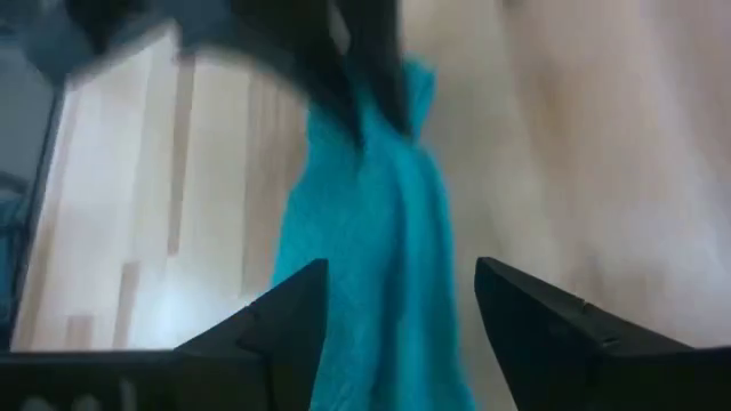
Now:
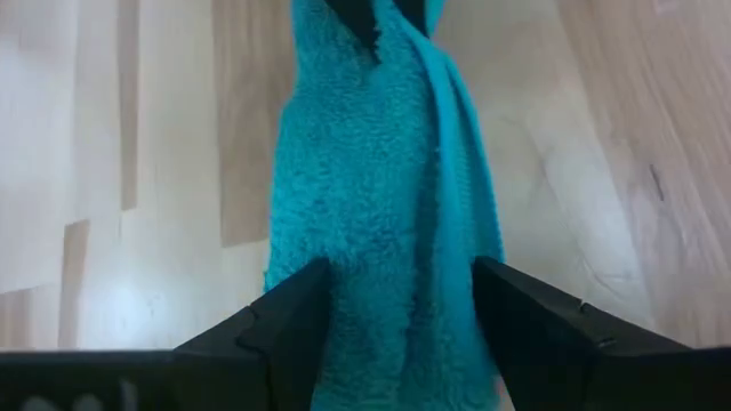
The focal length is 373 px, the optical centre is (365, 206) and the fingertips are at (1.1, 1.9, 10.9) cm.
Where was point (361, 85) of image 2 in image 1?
[350, 177]
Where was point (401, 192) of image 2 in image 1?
[373, 263]
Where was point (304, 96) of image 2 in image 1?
[305, 181]
